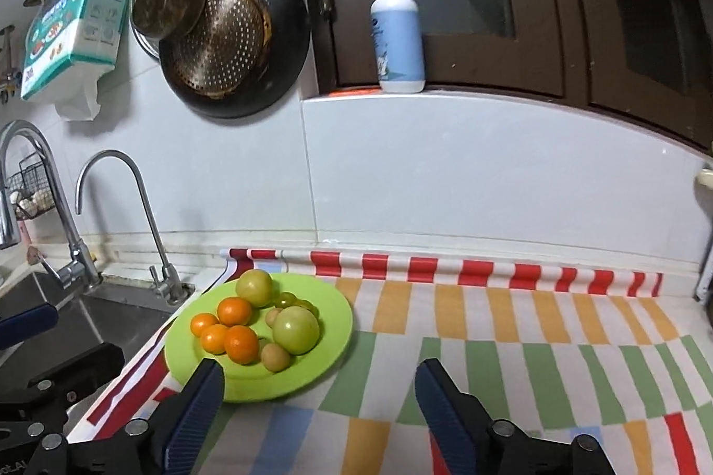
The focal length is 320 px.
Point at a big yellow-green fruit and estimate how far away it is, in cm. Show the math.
Pixel: (255, 286)
Endpoints: (240, 276), (272, 297)
Apparent size = √((272 − 240)² + (297 − 276)²) = 38 px
Physical size ≈ 4.8 cm
Distance from the camera = focal length × physical size ÷ apparent size = 320 × 4.8 ÷ 38 = 40.4 cm
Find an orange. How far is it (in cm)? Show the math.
Pixel: (241, 340)
Endpoints: (241, 325), (241, 364)
Apparent size = 364 − 325 = 39 px
Physical size ≈ 4.0 cm
Distance from the camera = focal length × physical size ÷ apparent size = 320 × 4.0 ÷ 39 = 32.8 cm
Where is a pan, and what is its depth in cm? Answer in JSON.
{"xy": [243, 53], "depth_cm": 30.6}
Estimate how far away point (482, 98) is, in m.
0.300
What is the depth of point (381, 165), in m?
0.382
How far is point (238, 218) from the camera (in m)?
0.487
